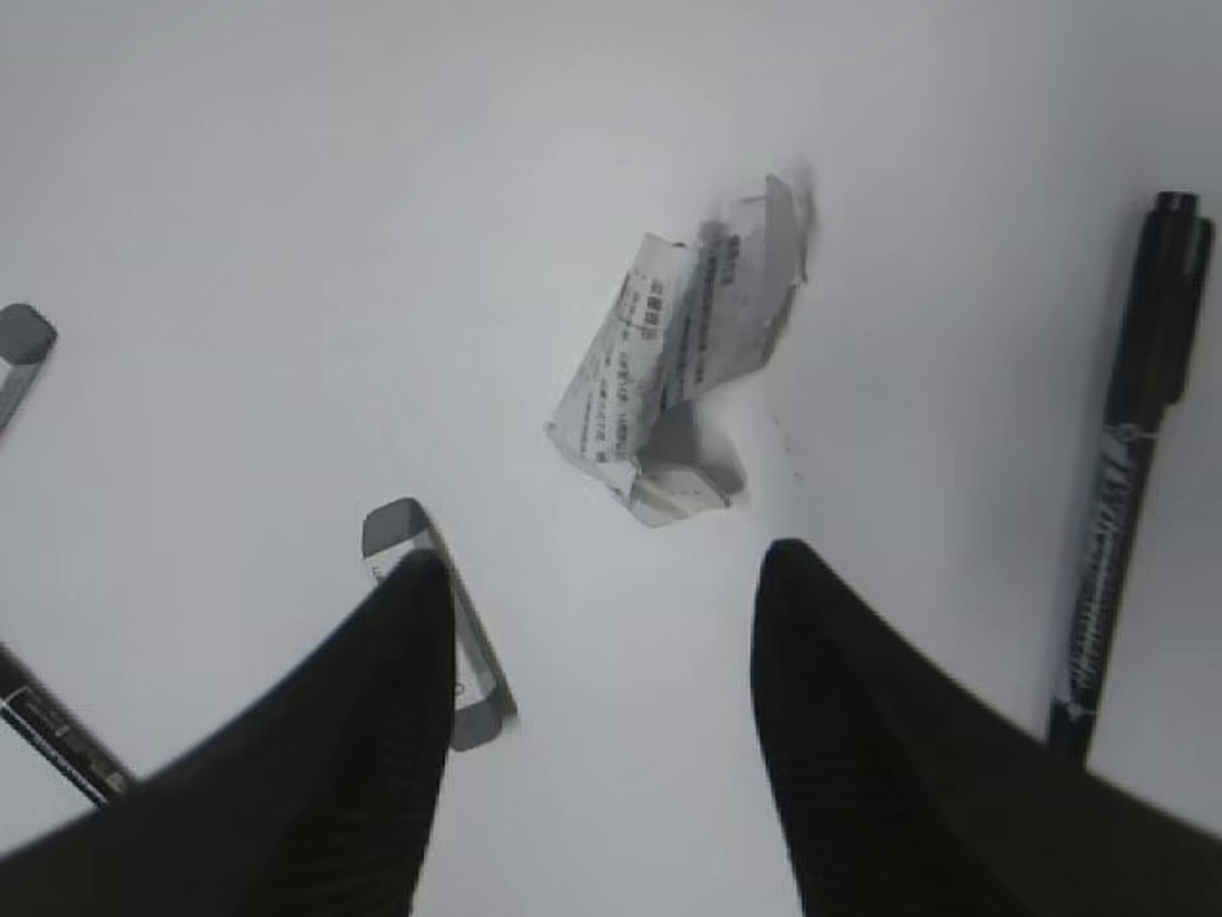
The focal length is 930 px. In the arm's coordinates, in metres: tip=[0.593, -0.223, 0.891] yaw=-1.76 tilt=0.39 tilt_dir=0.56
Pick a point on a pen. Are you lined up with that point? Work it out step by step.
Pen: at (1177, 239)
Spot straight below the gripper: (718, 468)
Gap right in the picture: about 0.091 m
Gap up in the picture: about 0.052 m
Picture right, in the arm's axes = (cos(yaw), sin(yaw)) = (cos(-1.76), sin(-1.76)) = (-0.188, -0.982)
Picture up, in the arm's axes = (-sin(yaw), cos(yaw)) = (0.982, -0.188)
Move = gap right * picture right + gap up * picture up = 0.091 * (-0.188, -0.982) + 0.052 * (0.982, -0.188) = (0.034, -0.099) m
Target = tip + move = (0.593, -0.223) + (0.034, -0.099) = (0.627, -0.322) m
Length of the move = sqrt(0.034^2 + (-0.099)^2) = 0.105 m
Lined up (within 0.02 m)? 0.105 >= 0.02, so no
